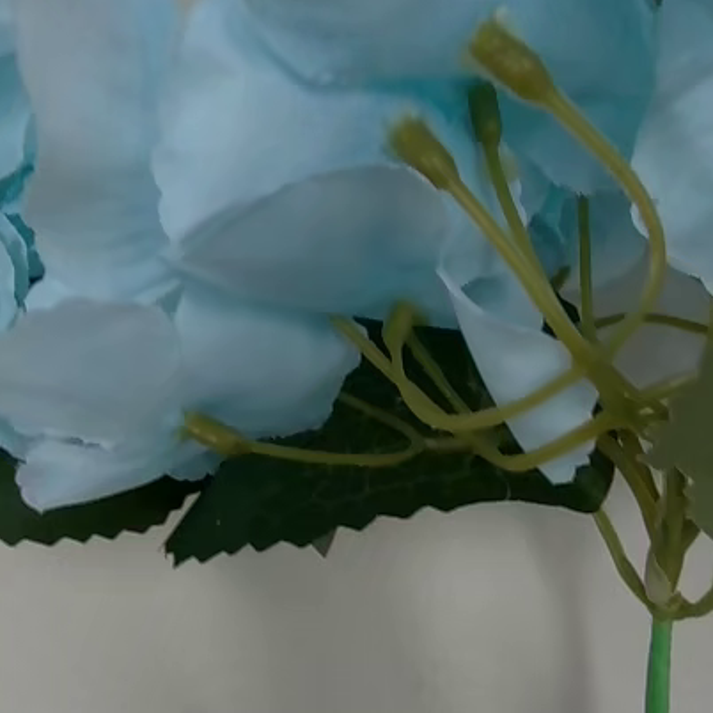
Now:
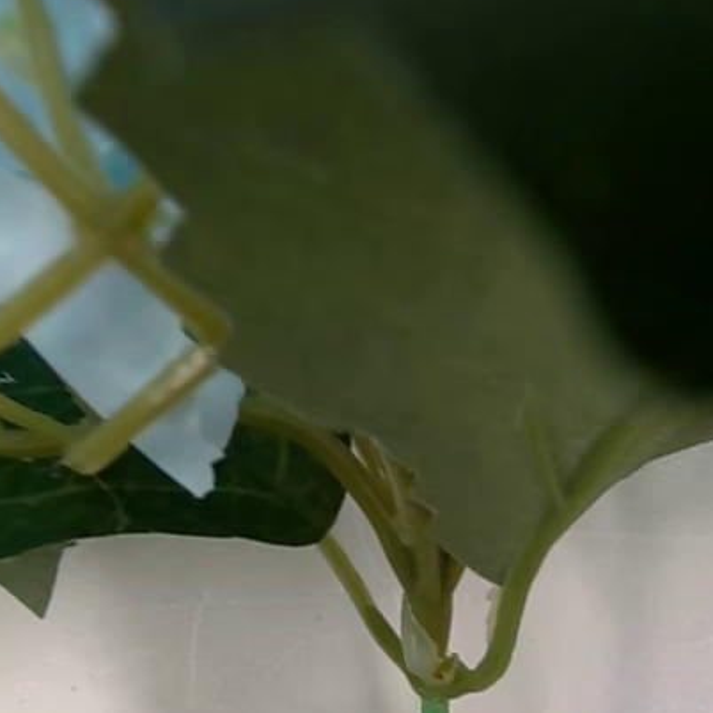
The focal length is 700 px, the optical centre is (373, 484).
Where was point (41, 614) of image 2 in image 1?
[321, 555]
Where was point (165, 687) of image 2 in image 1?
[414, 613]
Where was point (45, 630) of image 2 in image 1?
[323, 567]
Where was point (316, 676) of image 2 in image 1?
[532, 610]
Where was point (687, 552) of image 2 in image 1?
out of view
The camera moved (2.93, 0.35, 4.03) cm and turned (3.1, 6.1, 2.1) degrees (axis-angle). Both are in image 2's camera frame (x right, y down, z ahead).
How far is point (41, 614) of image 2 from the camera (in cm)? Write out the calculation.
Match in image 1: (321, 555)
Lens distortion: small
Without the rotation = (321, 555) rotated by (-3.1, -6.1, -2.1) degrees = (248, 598)
Shift in x = 248 - 41 = 207 px
Pixels from centre = 248 - 373 = -125 px
Depth = (focal length * move right - pixels from centre * move ahead) / shift = (700 * 2.93 - (-125) * 4.03) / 207 = (2051 - (-503.75)) / 207 = 2554.75 / 207 = 12.3 cm
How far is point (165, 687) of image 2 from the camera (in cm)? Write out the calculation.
Match in image 1: (414, 613)
Lens distortion: small
Without the rotation = (414, 613) rotated by (-3.1, -6.1, -2.1) degrees = (345, 652)
Shift in x = 345 - 165 = 180 px
Pixels from centre = 345 - 373 = -28 px
Depth = (focal length * move right - pixels from centre * move ahead) / shift = (700 * 2.93 - (-28) * 4.03) / 180 = (2051 - (-112.84)) / 180 = 2163.84 / 180 = 12.0 cm
